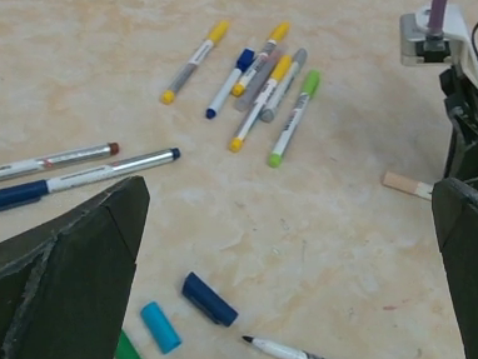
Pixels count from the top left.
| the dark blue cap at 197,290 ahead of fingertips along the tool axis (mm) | 41 |
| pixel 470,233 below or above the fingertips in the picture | below |
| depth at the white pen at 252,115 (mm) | 442 |
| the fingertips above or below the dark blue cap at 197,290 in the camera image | above |
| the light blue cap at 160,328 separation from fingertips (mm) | 192 |
